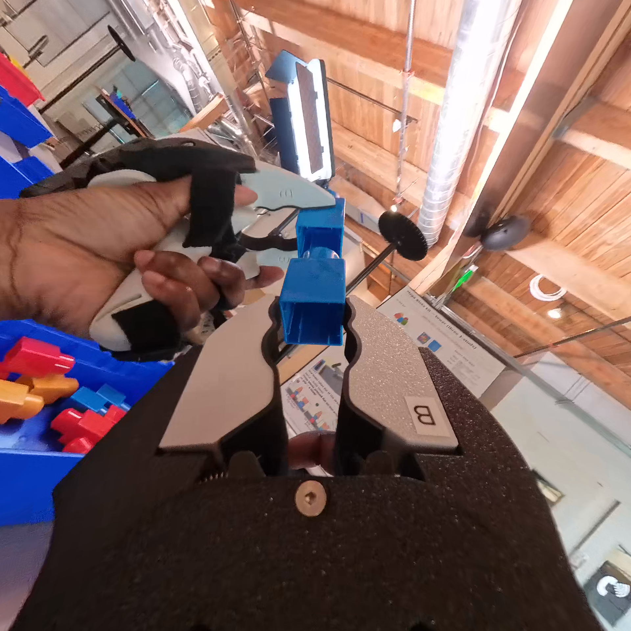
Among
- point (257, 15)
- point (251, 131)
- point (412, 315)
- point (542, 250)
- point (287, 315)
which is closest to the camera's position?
point (287, 315)

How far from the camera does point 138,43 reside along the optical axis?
4.636 metres

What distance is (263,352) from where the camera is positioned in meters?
0.090

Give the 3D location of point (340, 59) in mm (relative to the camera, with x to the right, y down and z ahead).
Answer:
(244, -2509, 2600)

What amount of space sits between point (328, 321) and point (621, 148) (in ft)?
8.582

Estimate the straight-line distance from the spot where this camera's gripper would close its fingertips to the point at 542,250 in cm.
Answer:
354.0

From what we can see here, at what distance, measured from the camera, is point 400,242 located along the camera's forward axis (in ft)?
5.875

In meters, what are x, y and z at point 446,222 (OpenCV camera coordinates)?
(1.533, -1.086, 3.107)

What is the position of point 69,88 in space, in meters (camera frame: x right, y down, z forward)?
(-3.494, -3.233, 3.766)

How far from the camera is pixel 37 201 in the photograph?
0.378ft

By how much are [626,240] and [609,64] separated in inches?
53.79

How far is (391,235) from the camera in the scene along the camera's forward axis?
1.823 metres

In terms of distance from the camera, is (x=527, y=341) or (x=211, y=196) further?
(x=527, y=341)

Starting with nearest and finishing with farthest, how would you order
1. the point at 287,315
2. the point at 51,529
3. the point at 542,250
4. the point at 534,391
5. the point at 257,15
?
the point at 287,315, the point at 51,529, the point at 542,250, the point at 257,15, the point at 534,391

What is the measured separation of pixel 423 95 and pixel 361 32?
100.1cm

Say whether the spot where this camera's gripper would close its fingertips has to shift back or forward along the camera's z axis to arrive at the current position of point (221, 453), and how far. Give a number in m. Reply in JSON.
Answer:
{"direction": "back", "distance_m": 0.082}

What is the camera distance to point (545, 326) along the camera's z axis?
3611 mm

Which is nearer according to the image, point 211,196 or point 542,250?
point 211,196

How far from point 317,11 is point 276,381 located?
163.44 inches

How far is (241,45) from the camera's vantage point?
13.424ft

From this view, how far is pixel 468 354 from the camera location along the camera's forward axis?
23.28 inches

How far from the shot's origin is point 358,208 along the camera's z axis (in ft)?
11.805

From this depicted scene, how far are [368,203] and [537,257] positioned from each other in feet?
6.654

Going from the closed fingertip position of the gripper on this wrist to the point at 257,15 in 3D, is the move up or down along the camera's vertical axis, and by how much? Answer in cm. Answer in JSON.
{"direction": "up", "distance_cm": 340.5}

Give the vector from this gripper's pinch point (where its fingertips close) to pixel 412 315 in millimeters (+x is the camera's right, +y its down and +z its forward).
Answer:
(236, 9, 493)

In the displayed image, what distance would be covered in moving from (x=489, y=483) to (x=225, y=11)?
536.4 cm

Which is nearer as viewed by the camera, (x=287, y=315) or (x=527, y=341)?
(x=287, y=315)
